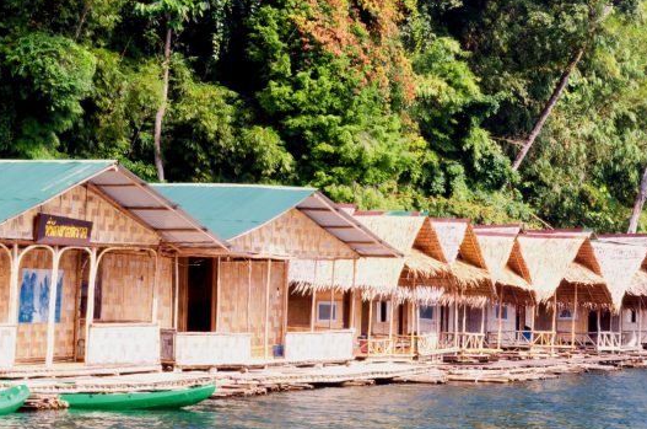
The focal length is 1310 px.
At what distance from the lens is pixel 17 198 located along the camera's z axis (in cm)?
2332

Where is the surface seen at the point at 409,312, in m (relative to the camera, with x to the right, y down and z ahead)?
(2.52, 2.87, 38.11)

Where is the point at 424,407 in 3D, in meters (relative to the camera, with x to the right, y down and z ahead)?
(2.16, 4.14, 27.90)

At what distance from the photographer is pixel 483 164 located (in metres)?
53.0

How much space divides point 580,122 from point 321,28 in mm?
20028

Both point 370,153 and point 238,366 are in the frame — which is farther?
point 370,153

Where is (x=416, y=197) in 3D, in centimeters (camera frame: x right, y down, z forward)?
(349, -64, 4894)

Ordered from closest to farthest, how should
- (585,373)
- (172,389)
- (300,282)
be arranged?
(172,389)
(300,282)
(585,373)

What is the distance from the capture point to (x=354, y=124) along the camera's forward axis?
42.5 metres

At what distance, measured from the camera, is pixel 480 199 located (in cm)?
5258

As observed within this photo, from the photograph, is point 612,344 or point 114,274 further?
point 612,344

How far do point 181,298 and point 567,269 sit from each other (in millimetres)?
15036

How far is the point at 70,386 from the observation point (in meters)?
23.9

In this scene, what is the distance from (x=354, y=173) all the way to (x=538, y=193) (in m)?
15.9

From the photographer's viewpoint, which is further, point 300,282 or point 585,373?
point 585,373

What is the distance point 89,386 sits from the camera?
24.1 m

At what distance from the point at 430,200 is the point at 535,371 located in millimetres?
13623

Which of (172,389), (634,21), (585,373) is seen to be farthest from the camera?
(634,21)

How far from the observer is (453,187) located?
51466 mm

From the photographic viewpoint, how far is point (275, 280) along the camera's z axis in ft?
105

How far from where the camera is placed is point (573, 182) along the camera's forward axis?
2265 inches

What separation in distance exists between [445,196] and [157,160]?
15.9 metres

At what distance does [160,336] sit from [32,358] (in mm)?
2984
